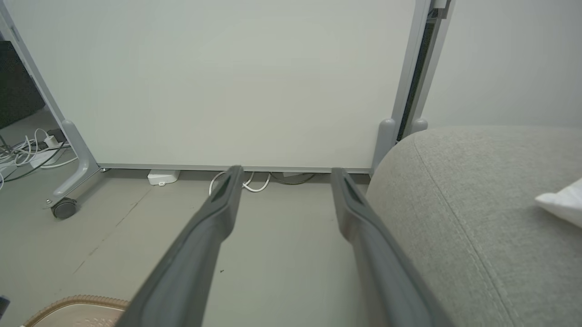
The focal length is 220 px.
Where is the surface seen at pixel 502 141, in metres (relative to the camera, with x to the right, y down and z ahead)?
(0.255, -0.024, 0.255)

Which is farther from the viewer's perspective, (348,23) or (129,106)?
(129,106)

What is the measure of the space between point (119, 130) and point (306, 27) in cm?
63.0

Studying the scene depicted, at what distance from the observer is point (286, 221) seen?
2.073 ft

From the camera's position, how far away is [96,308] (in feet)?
1.044

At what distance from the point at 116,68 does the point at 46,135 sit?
0.828 m

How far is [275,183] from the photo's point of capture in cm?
76.9

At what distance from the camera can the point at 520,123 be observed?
554mm

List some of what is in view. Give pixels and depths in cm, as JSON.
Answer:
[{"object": "seat", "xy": [477, 190], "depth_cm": 20.3}, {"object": "white panel", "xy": [227, 81], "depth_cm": 56.6}, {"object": "small white box", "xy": [163, 176], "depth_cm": 77.7}, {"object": "wheeled stand", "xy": [64, 208], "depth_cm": 65.4}]

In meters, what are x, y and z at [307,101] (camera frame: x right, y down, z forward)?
(0.048, -0.159, 0.578)

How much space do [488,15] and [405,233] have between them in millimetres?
517

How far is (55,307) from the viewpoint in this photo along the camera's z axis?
1.004 feet

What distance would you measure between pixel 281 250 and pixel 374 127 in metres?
0.409

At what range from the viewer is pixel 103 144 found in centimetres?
72.0

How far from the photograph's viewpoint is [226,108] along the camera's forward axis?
0.608 metres

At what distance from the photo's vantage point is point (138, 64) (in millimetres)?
559

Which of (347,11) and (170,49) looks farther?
(170,49)

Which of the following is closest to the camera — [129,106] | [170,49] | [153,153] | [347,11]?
[347,11]
